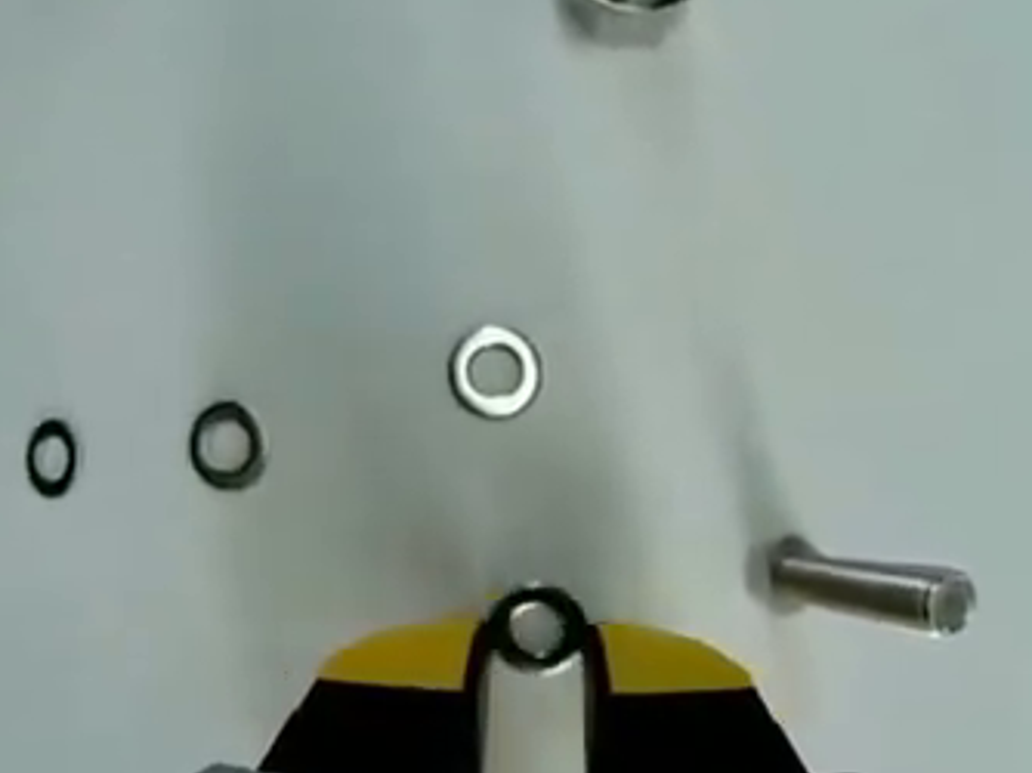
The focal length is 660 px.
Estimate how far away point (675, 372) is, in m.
0.136
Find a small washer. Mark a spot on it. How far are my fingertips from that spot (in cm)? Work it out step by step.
Where the fingertips would meet: at (529, 643), depth ≈ 12.5 cm
Small washer: at (508, 403), depth ≈ 13.4 cm
Ahead = object depth - fingertip depth = 13.4 - 12.5 = 0.9 cm
Right of the fingertips ≈ -0.4 cm
Down from the fingertips ≈ -5.0 cm
Straight-line distance = sqrt(ahead^2 + right^2 + down^2) = sqrt(0.9^2 + (-0.4)^2 + (-5.0)^2) = 5.1 cm
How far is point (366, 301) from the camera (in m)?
0.139
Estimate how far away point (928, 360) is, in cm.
13.6
